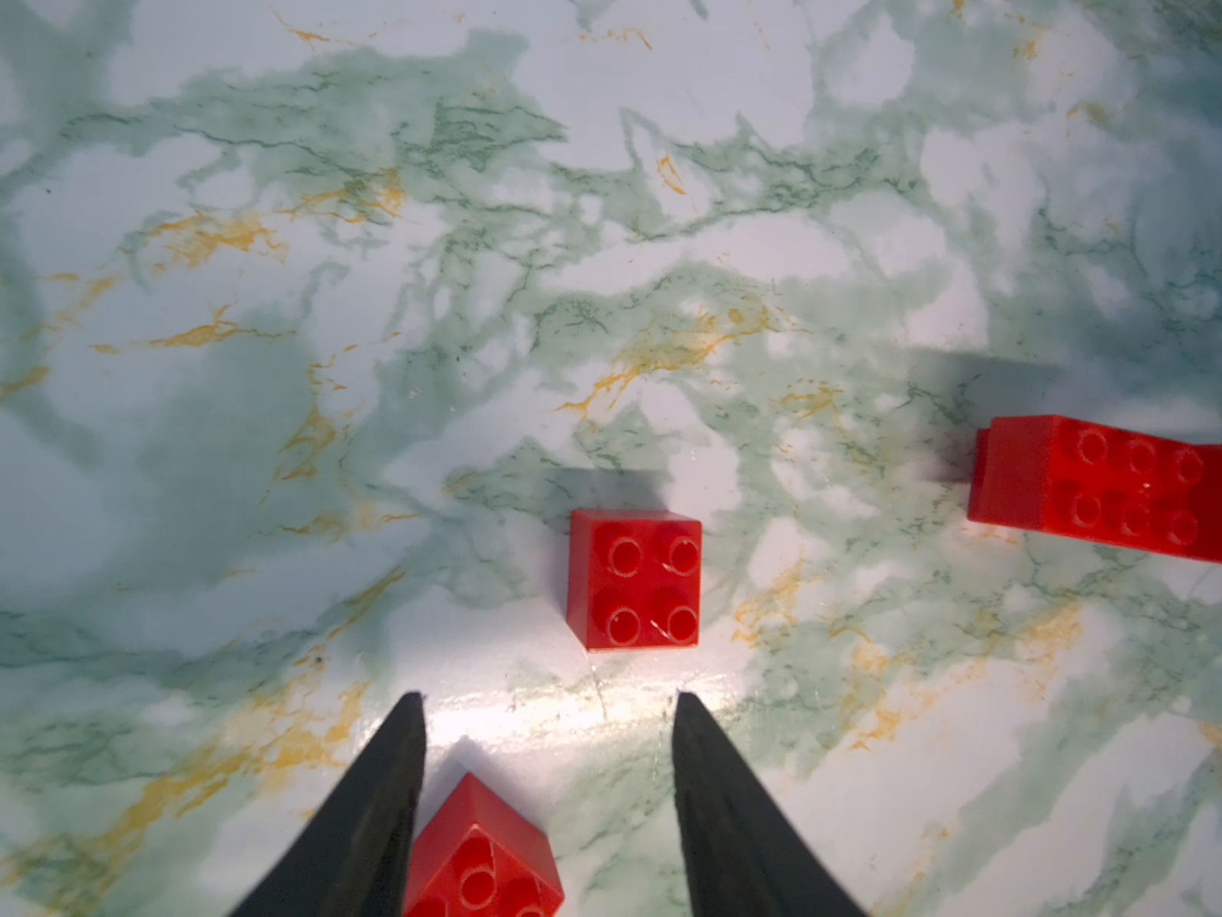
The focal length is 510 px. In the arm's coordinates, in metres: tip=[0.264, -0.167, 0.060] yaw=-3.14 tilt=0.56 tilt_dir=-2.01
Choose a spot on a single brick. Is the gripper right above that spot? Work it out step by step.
Single brick: at (480, 857)
Going straight down, the gripper lands at: (492, 631)
Error right in the picture ≈ -0.006 m
Error up in the picture ≈ -0.046 m
Picture right, in the arm's axes = (cos(yaw), sin(yaw)) = (cos(-3.14), sin(-3.14)) = (-1.000, -0.002)
Picture up, in the arm's axes = (-sin(yaw), cos(yaw)) = (0.002, -1.000)
Move = error right · picture right + error up · picture up = -0.006 · (-1.000, -0.002) + (-0.046) · (0.002, -1.000) = (0.006, 0.046) m
New position = tip + move = (0.264, -0.167) + (0.006, 0.046) = (0.270, -0.121) m
Length of the move = √(0.006² + 0.046²) = 0.046 m
Lined up (within 0.02 m)? 0.046 ≥ 0.02, so no
